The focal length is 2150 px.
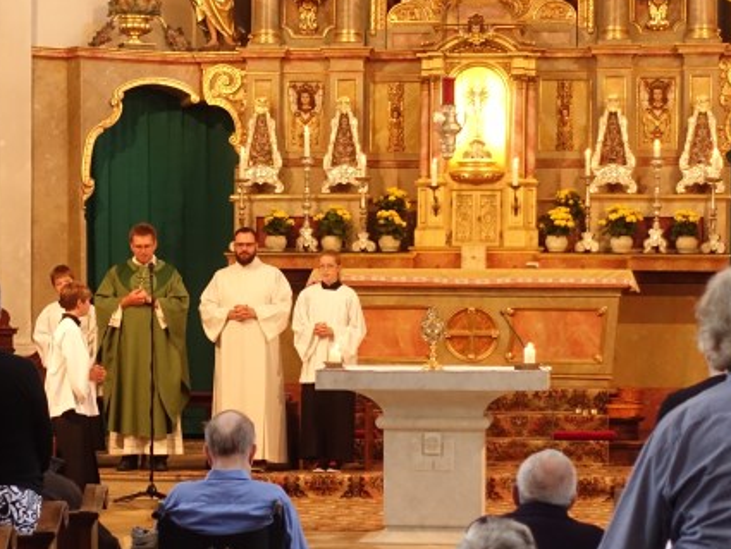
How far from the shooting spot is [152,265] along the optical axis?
555 inches

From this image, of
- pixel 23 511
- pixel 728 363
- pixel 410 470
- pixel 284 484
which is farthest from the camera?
pixel 284 484

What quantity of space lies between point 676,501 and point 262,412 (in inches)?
418

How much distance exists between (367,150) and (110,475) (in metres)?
3.60

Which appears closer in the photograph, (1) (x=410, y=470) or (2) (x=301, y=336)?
(1) (x=410, y=470)

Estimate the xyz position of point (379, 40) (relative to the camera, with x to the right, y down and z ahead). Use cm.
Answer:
(10, -183, 1696)

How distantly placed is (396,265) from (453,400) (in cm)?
516

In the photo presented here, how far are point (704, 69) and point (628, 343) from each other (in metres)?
2.15

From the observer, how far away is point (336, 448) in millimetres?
14720

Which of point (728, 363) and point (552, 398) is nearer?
point (728, 363)

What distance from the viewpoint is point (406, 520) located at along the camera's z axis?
11.0m

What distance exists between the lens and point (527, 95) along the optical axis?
16357mm

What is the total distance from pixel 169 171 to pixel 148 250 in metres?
3.65

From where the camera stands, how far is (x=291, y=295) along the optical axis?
14.8 meters

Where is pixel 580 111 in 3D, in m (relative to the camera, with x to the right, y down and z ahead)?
(1.65, -1.26, 16.81)

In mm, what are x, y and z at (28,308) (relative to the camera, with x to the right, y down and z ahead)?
(-2610, 263, 16532)

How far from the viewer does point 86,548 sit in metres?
7.34

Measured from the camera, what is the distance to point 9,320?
53.2ft

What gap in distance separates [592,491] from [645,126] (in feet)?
13.1

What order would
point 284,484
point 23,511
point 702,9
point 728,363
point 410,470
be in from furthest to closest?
point 702,9 > point 284,484 > point 410,470 > point 23,511 > point 728,363

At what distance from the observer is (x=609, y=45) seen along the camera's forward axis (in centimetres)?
1662

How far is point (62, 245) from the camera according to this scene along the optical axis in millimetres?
16727
